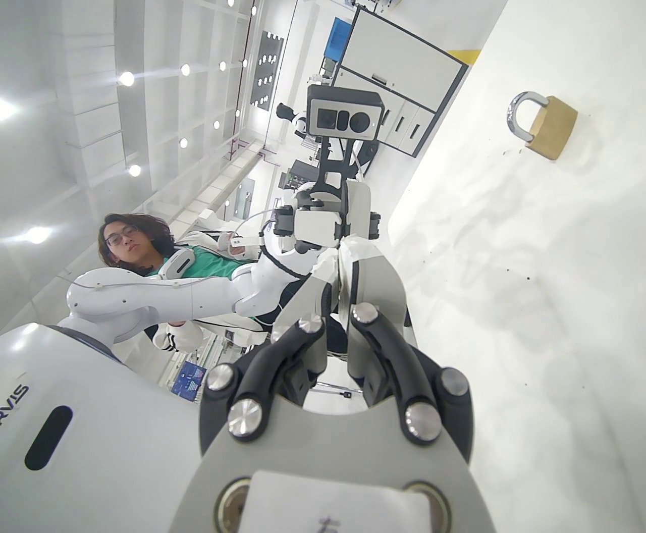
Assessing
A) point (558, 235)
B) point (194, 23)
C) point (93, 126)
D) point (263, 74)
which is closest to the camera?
point (558, 235)

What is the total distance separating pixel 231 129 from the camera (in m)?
5.84

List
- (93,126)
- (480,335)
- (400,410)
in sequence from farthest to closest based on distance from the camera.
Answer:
(93,126) > (480,335) > (400,410)

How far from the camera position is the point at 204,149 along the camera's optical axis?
17.841 ft

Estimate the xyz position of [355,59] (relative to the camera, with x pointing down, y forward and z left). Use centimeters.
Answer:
(-123.1, 147.8, -17.6)

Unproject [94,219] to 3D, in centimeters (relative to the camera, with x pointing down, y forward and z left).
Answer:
(-55.0, 351.7, 363.3)

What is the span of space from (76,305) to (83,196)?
4.28 metres

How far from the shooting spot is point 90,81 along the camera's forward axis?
2744 millimetres

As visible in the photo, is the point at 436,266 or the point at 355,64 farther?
the point at 355,64

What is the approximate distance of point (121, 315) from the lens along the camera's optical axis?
0.45 m

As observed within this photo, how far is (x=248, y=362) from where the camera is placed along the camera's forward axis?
0.253 ft

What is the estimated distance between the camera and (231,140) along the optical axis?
19.030 ft

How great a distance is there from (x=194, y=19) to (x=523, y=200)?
5.88 meters

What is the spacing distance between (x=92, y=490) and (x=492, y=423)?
0.43 meters

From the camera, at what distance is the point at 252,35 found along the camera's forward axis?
16.240 feet

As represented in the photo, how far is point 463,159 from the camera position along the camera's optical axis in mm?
341

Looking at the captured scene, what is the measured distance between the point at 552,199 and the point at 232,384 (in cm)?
27.1

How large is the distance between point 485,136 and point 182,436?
0.58 meters

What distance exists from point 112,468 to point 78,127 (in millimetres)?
4384

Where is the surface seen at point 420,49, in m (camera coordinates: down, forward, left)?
(-1.258, 1.416, -0.569)

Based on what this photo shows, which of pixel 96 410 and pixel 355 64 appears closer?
pixel 96 410

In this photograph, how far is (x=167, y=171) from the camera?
464.0 cm
